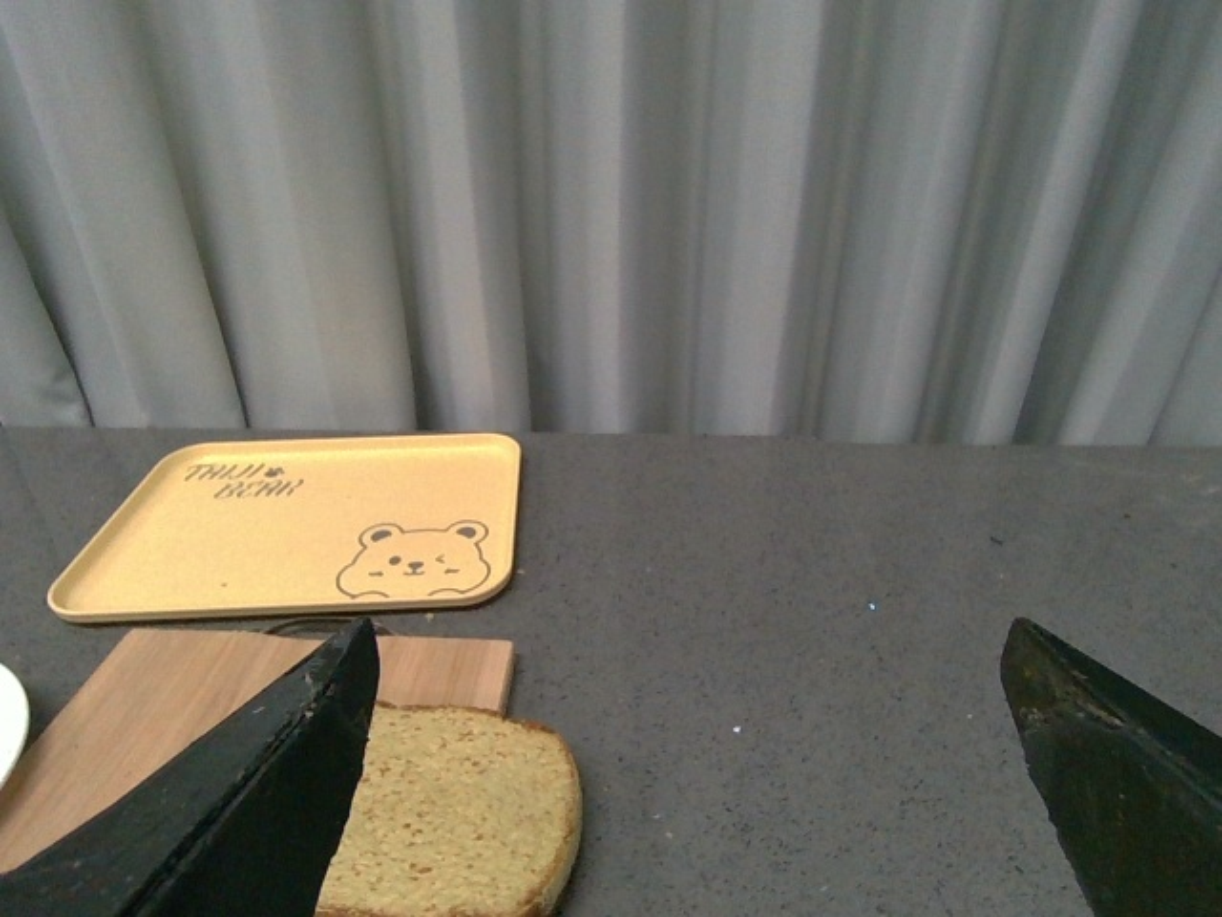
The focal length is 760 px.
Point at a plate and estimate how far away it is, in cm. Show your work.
Position in the image: (363, 524)
Opposite edges: (95, 534), (513, 519)
Apparent size = sqrt((513 - 95)**2 + (534 - 519)**2) = 418 px
True size ~ 31.3 cm
Depth = focal length * true size / apparent size = 760 * 31.3 / 418 = 56.9 cm
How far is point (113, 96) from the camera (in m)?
0.566
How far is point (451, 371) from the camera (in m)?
0.714
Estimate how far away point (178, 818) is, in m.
0.065
